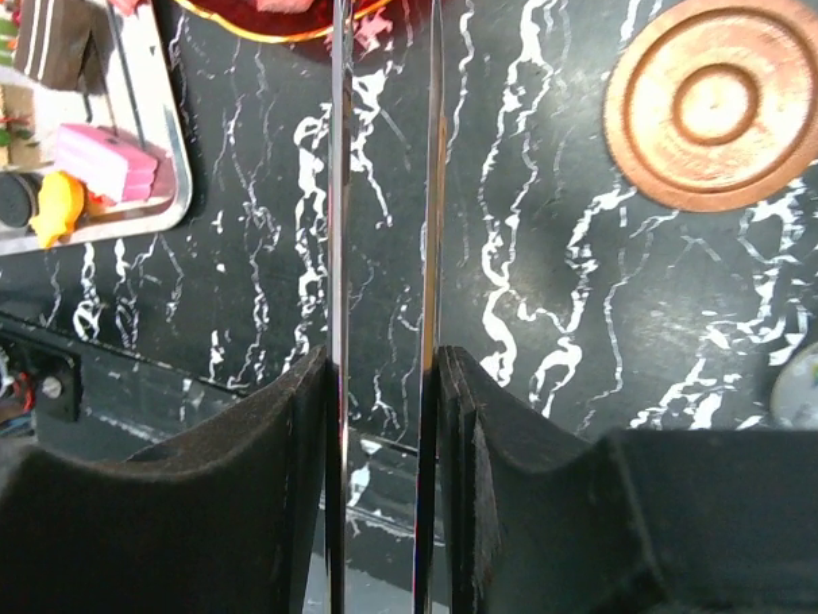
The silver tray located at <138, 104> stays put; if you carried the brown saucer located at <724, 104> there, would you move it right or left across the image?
left
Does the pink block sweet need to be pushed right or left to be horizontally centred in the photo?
right
